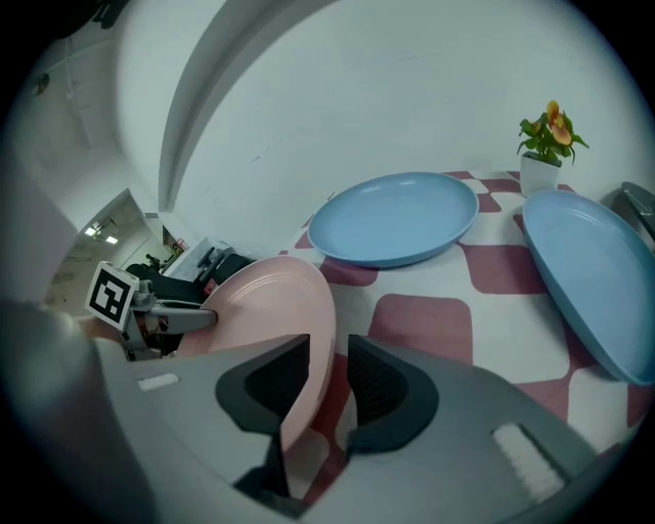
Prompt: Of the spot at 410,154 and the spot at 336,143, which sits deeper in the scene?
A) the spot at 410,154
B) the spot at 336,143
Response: B)

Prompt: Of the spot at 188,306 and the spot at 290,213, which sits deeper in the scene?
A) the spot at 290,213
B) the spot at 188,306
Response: A)

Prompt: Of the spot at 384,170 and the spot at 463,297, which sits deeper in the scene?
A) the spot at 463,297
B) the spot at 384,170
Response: B)

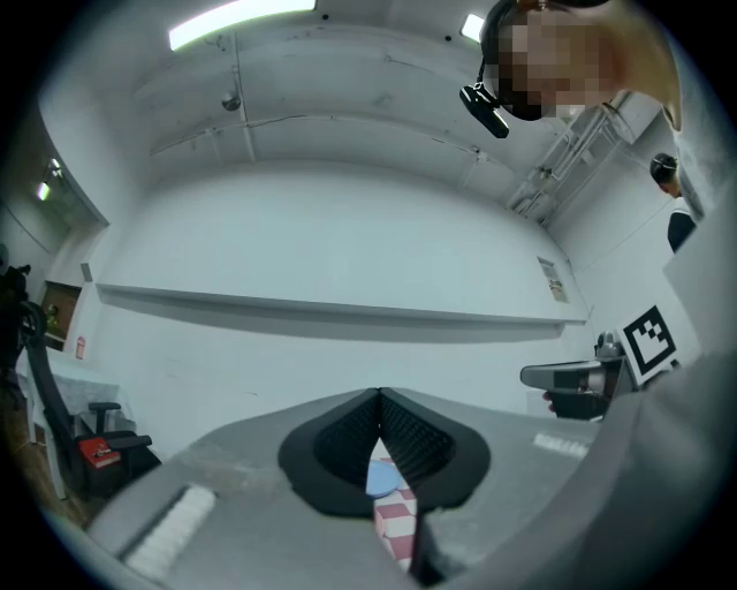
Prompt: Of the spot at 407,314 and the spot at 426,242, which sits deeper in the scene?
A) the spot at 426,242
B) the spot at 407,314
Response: A)

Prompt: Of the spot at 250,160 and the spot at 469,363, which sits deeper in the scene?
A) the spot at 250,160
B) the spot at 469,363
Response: A)

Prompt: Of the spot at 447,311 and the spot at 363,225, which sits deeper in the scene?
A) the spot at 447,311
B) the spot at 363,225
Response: B)

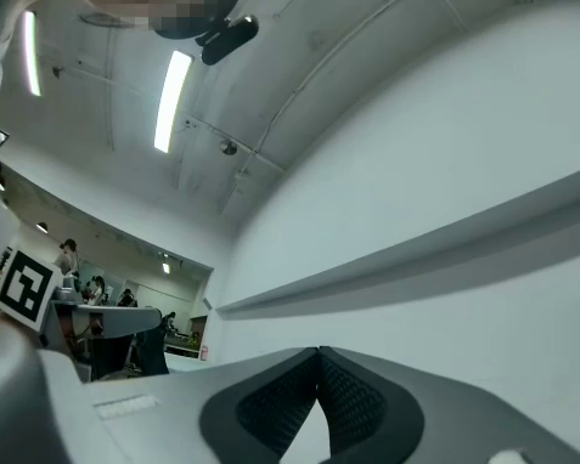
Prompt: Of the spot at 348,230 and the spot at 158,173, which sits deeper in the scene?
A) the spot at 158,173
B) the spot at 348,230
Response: A)

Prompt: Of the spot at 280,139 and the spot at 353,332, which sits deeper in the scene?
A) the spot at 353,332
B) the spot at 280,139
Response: B)

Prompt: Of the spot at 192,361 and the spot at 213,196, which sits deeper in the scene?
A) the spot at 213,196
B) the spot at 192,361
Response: A)

